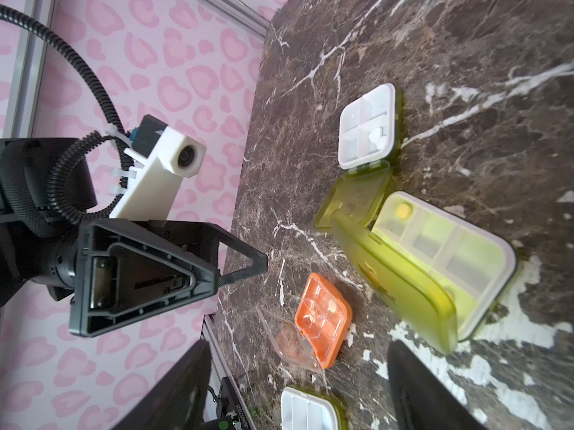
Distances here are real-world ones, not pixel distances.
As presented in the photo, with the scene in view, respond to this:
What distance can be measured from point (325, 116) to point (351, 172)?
0.113 metres

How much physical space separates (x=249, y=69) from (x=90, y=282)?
64.4 cm

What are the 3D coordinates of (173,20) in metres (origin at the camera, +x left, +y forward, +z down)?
(0.255, 0.555, -0.410)

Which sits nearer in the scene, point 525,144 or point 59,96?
point 525,144

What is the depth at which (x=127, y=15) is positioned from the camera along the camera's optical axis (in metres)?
0.516

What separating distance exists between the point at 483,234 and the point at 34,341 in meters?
0.758

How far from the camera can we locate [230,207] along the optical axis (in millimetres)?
666

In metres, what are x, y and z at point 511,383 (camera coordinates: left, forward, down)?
(-0.126, 0.129, 0.088)

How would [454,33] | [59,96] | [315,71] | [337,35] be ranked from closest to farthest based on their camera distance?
[454,33] → [337,35] → [315,71] → [59,96]

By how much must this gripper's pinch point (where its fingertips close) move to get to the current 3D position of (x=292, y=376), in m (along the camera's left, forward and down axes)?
(-0.004, 0.204, 0.136)

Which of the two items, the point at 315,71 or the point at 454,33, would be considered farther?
the point at 315,71

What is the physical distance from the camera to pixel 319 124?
33.2 centimetres

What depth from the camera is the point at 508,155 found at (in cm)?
14.6

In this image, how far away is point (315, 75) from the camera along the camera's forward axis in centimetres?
35.8

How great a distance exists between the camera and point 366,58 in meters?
0.269

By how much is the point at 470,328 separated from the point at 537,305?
0.112 ft

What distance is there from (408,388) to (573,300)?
4.41 inches

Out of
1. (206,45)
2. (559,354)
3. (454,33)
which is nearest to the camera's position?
(559,354)

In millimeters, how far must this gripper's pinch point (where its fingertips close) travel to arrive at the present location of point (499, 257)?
123

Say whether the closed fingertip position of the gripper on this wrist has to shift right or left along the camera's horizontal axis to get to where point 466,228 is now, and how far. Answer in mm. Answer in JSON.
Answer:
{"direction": "right", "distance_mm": 108}

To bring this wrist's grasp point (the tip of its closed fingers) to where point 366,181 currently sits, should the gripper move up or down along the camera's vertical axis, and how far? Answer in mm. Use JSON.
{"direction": "up", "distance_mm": 80}

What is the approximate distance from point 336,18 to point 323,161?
0.193 meters

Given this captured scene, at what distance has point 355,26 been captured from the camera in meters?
0.297

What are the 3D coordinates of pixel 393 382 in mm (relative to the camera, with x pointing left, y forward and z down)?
(-39, 86, 57)

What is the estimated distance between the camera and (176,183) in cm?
22.3

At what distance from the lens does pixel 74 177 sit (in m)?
0.212

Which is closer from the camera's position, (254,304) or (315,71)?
(315,71)
